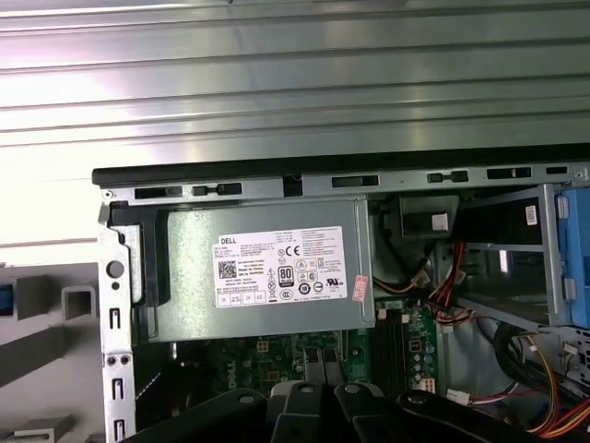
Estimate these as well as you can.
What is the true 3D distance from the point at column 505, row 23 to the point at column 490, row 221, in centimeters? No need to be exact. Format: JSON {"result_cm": 26}
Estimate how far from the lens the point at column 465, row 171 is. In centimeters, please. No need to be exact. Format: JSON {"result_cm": 21}
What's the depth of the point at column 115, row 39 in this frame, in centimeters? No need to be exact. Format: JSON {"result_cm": 38}
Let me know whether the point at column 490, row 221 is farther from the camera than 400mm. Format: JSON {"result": false}
